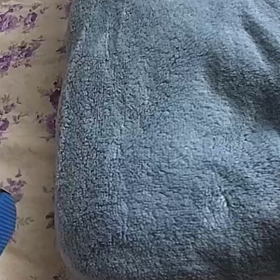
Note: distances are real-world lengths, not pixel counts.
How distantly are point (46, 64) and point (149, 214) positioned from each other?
21.5 cm

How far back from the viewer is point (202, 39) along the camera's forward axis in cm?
15.1

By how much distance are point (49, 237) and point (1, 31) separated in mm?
257

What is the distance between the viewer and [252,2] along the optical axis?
0.16m

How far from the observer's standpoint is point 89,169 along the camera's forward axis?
13.3cm

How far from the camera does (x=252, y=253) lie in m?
0.10

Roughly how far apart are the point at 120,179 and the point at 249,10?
0.11 meters

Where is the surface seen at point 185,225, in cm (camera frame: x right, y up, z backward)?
(1.5, -3.0, -11.2)

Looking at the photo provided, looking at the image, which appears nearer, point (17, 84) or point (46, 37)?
point (17, 84)

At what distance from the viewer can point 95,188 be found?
0.419 feet

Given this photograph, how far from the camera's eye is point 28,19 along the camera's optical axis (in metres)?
0.34

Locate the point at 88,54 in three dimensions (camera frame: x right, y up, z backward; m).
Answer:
(-0.028, 0.045, -0.169)

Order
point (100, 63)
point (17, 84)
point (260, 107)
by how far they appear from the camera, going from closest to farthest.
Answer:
point (260, 107)
point (100, 63)
point (17, 84)

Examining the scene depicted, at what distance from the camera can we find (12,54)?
1.012 feet

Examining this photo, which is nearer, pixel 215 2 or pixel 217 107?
pixel 217 107

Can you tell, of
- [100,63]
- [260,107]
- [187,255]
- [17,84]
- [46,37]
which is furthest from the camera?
[46,37]

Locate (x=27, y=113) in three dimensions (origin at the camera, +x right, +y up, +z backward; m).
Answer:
(-0.092, 0.020, -0.257)

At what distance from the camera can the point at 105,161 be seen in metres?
0.13

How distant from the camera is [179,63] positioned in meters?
0.15

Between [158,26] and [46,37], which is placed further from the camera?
[46,37]

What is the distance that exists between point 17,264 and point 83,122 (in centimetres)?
11.0

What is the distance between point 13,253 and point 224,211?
0.15 meters
